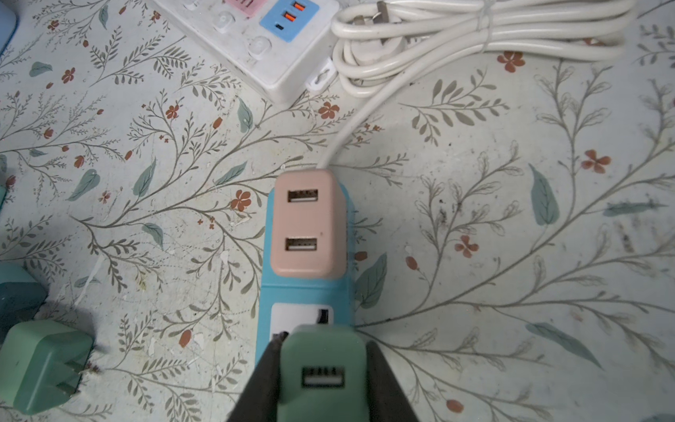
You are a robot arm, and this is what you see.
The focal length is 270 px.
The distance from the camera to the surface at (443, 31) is 16.6 cm.
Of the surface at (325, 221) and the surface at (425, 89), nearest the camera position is the surface at (325, 221).
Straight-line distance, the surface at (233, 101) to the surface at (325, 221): 16.5 cm.
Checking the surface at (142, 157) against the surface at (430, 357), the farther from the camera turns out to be the surface at (142, 157).
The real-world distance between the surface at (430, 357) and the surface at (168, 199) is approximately 20.9 cm.
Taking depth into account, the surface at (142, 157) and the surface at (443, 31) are 24.4 cm apart.
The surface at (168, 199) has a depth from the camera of 20.3 cm.
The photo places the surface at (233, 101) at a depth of 21.4 cm.
